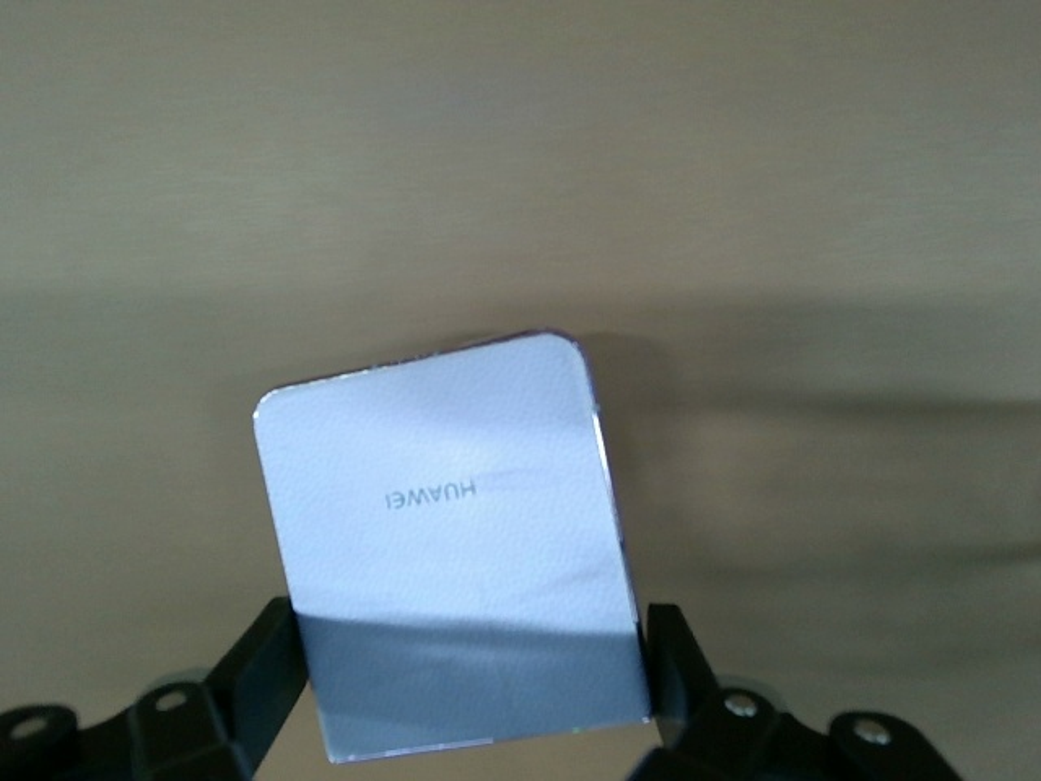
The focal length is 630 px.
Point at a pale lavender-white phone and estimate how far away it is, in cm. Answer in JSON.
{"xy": [439, 484], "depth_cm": 13.3}
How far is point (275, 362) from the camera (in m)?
0.172
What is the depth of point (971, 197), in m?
0.150
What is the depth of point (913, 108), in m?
0.148
